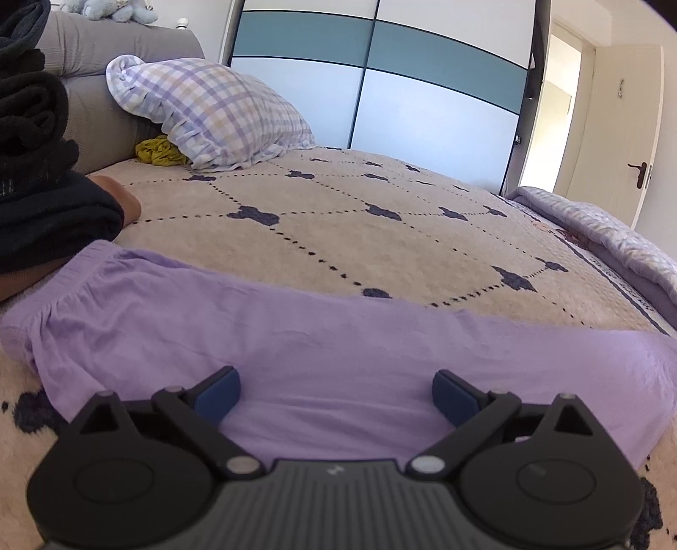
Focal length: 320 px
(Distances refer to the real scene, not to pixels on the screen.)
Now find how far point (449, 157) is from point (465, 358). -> About 1581 millimeters apart.
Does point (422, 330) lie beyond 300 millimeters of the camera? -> No.
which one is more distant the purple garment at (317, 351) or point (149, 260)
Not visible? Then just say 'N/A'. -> Point (149, 260), by depth.
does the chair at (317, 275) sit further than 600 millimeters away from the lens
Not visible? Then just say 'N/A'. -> N/A
